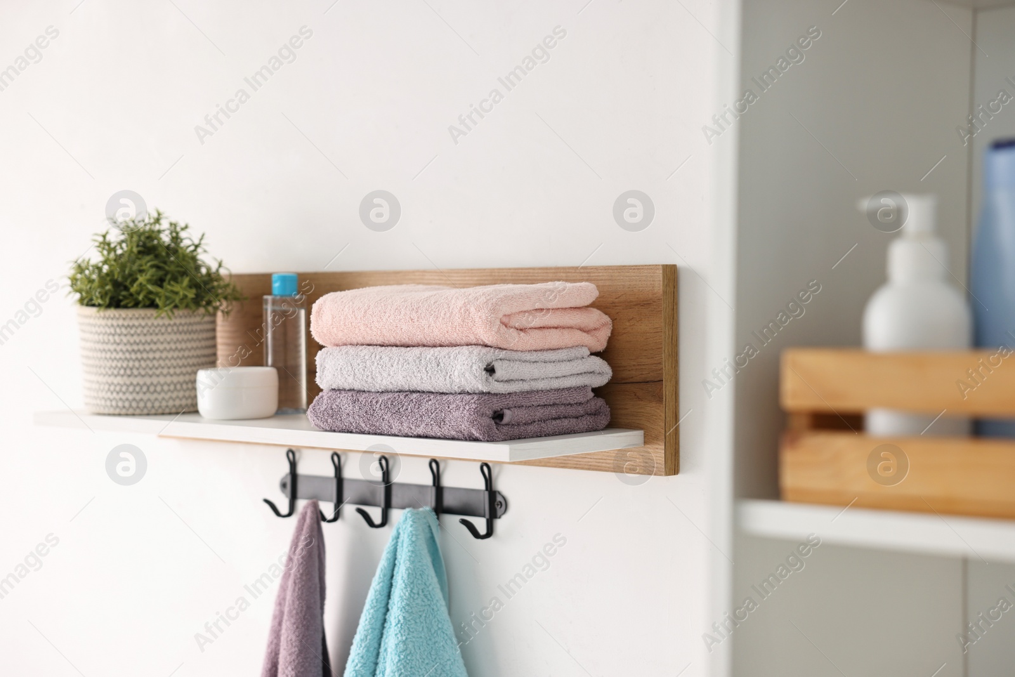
Prompt: Is the white jar lid further back in the scene than the folded pink towel near (465, 316)?
Response: yes

Prompt: Is the small clear bottle near (287, 341) further back in the scene than the spot at (882, 349)?
Response: yes

Prompt: Is the folded purple towel near (461, 413) further back in the scene than the woven ceramic planter?
Response: no

Prompt: What distance is the spot at (654, 153) from the camera at, in cm? Don't use digits.
Response: one hundred twenty-five centimetres

Prompt: How far is the white jar lid near (238, 377) from the small clear bottle near (287, 341), in cm? Don't use digits.
Response: ten centimetres

Prompt: Camera distance of the spot at (396, 482), in cm? Don't use digits.
Response: one hundred forty-two centimetres

Prompt: distance the woven ceramic planter near (143, 360) and the folded pink towel near (465, 316)
Give it in cm. Don't use digits.
Response: forty-one centimetres

